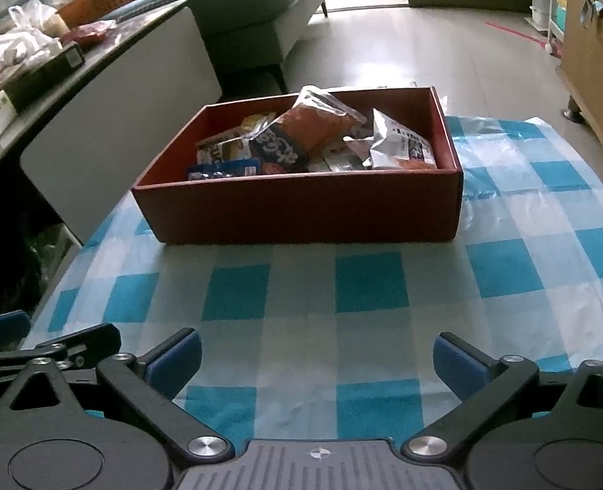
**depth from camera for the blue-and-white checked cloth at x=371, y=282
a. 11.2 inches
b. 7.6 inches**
a

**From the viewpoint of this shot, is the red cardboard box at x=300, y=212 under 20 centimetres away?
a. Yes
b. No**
b

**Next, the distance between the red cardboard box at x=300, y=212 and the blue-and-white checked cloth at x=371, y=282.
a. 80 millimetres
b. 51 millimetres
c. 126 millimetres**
a

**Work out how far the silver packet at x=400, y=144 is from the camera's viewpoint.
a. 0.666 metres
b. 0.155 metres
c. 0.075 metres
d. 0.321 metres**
d

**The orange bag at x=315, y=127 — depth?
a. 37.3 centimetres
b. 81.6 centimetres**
a

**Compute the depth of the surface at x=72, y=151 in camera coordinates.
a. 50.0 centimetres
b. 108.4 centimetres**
a

